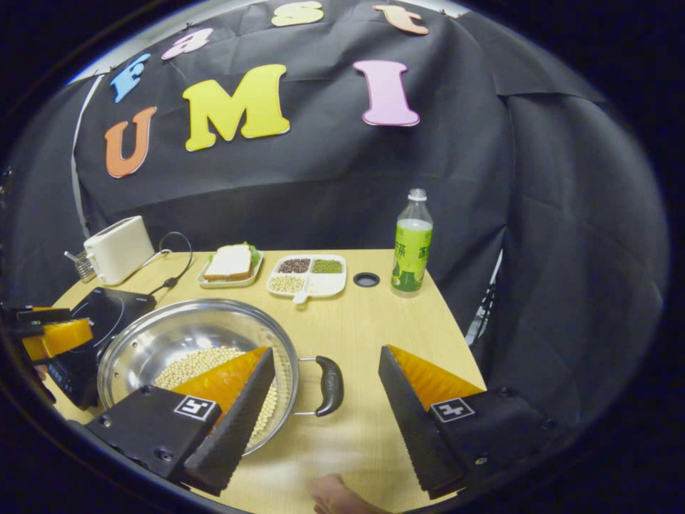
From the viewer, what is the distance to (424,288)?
443 millimetres

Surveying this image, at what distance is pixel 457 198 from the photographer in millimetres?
658

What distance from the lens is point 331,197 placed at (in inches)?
26.49

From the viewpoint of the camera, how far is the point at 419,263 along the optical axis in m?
0.386

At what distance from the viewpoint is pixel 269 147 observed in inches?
23.28

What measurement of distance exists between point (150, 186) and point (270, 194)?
474 millimetres

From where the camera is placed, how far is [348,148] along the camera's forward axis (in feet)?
1.973

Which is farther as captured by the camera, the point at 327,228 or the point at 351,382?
the point at 327,228

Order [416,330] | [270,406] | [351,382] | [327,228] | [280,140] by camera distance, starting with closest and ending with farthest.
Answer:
[270,406] → [351,382] → [416,330] → [280,140] → [327,228]

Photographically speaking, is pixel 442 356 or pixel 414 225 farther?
pixel 414 225

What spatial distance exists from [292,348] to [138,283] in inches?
21.94

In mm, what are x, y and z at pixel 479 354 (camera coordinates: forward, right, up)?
(821, 635, -492)

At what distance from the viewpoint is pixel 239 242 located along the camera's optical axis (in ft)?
2.367

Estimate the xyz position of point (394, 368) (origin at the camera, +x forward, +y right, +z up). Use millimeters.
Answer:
(112, 30, -69)

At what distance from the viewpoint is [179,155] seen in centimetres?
55.3

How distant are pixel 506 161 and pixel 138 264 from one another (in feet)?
4.158

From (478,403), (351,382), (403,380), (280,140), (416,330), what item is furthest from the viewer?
(280,140)

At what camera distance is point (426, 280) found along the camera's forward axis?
470 millimetres

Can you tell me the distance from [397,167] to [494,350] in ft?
2.772

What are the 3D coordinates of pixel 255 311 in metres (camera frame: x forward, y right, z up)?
(0.294, -0.120, -0.086)

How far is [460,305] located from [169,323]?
0.962 meters

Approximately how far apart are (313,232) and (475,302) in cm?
73.3
